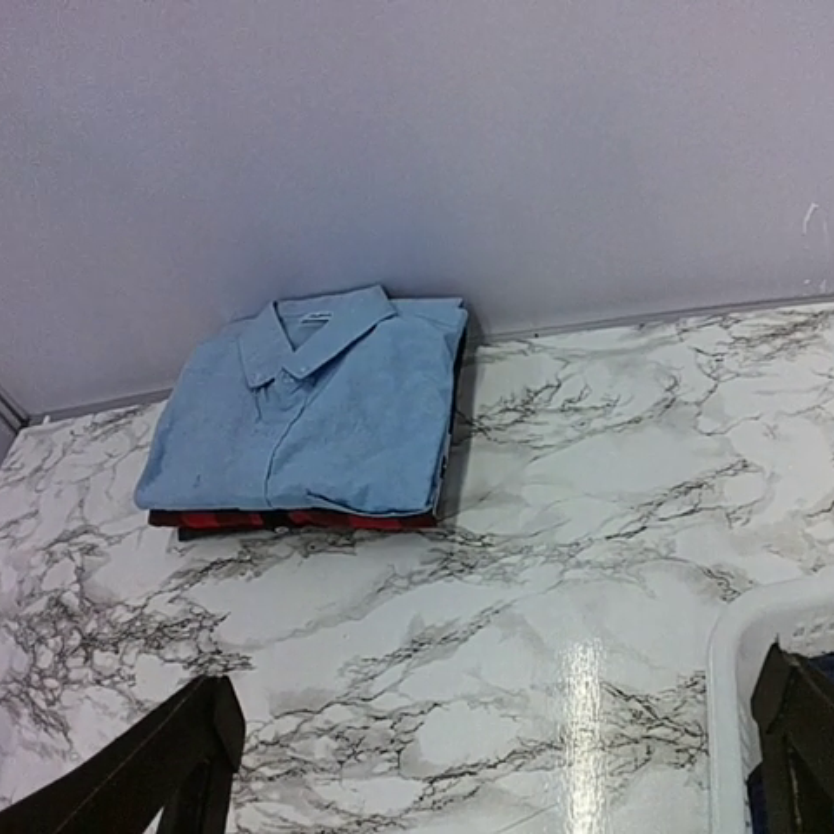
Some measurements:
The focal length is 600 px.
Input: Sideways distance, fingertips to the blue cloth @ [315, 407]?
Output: Around 0.127m to the left.
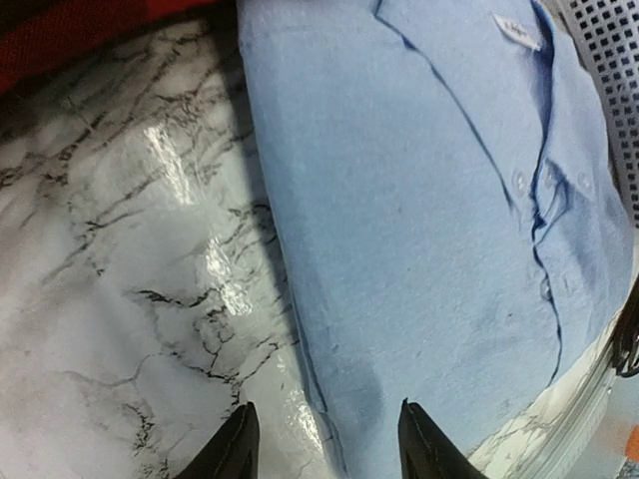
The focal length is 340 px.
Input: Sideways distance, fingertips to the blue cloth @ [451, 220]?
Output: Around 0.045m to the right.
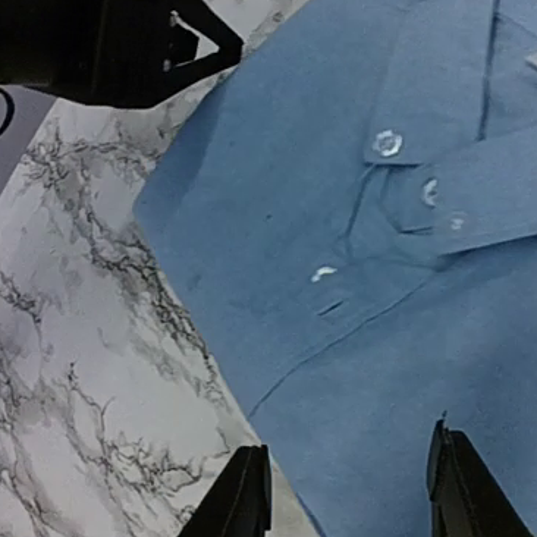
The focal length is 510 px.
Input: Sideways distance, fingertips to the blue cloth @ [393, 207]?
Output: Around 0.026m to the right.
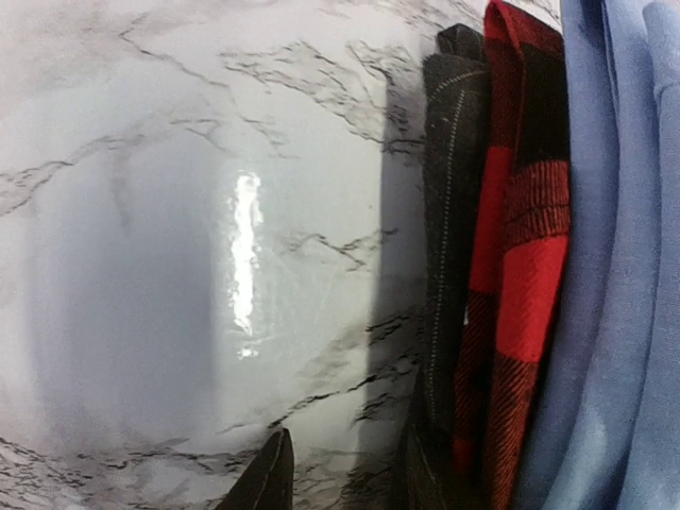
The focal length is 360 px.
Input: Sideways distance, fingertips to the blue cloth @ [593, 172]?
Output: Around 0.044m to the right.
